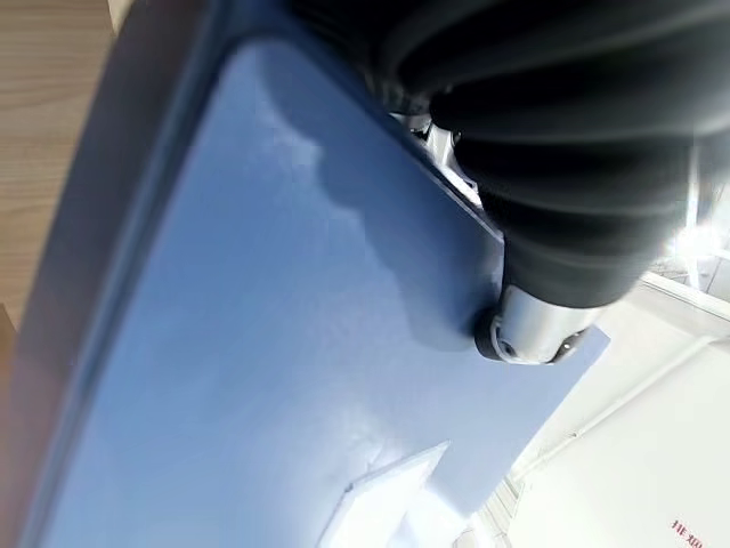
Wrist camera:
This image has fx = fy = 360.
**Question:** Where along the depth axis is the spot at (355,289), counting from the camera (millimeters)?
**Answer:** ~84 mm

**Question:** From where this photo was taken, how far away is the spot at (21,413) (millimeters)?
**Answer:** ~74 mm

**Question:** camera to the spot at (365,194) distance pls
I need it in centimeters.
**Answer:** ~7.4 cm

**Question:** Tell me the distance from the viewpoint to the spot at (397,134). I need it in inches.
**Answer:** ~2.9 in

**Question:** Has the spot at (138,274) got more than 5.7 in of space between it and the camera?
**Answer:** no

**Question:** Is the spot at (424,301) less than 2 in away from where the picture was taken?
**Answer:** no

